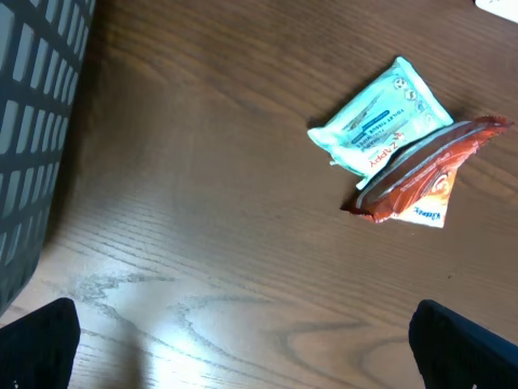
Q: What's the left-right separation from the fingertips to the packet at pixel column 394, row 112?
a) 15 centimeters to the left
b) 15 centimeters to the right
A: b
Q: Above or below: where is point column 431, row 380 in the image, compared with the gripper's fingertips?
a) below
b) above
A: a
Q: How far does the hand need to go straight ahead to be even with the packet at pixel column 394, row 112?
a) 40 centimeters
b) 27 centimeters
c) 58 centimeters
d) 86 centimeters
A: b
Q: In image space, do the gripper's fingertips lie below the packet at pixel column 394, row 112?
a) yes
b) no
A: a
